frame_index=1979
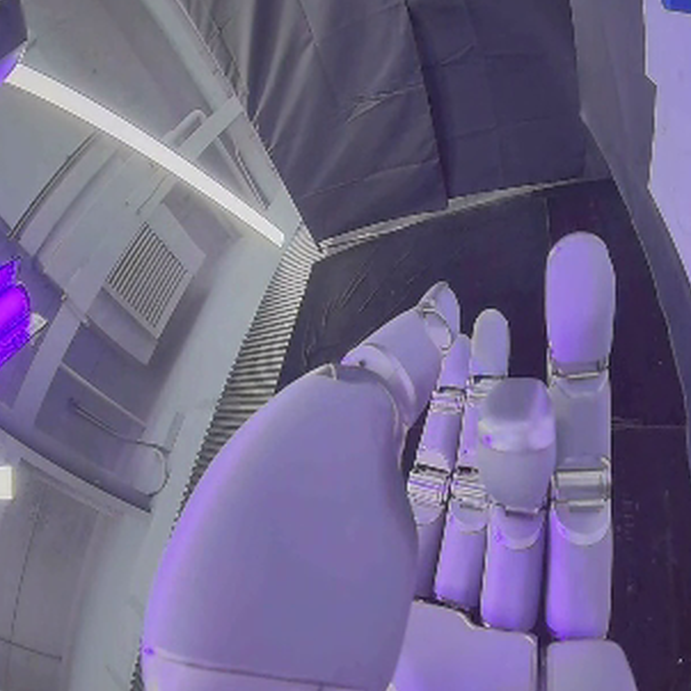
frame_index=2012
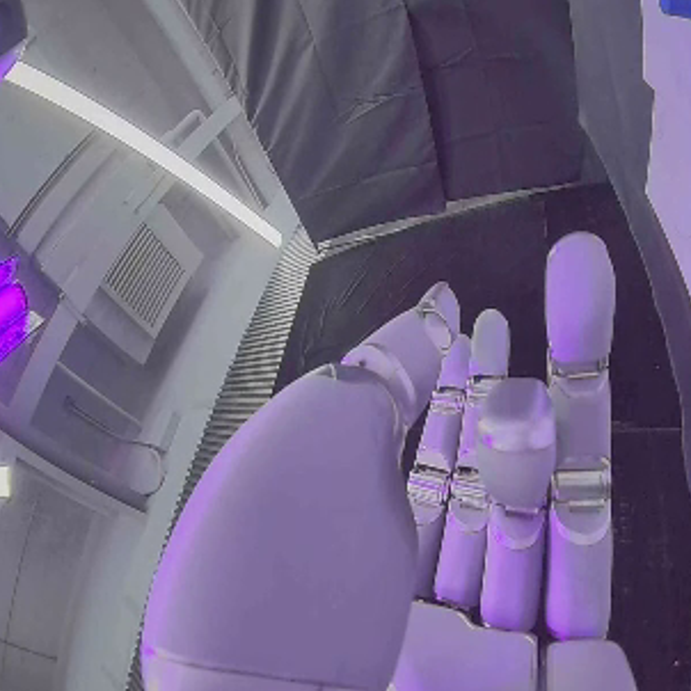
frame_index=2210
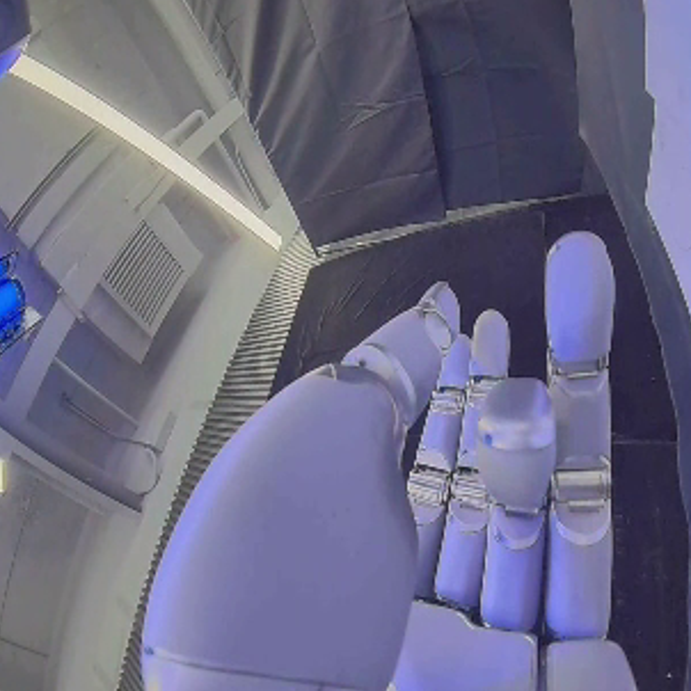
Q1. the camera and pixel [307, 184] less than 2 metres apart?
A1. Yes.

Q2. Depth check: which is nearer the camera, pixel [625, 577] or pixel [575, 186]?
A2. pixel [625, 577]

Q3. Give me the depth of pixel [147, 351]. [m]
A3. 1.90

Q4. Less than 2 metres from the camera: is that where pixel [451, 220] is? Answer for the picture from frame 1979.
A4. Yes.

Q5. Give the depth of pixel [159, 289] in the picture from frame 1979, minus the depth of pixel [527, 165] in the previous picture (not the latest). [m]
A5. 0.83

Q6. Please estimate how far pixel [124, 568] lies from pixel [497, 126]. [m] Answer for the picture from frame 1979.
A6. 2.44

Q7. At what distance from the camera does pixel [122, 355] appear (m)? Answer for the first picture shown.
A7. 1.77

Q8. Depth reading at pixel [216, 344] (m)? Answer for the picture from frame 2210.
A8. 1.87

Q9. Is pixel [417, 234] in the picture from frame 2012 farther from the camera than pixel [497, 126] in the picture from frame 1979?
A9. Yes.

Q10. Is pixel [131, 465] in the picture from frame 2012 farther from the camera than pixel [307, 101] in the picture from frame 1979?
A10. Yes.

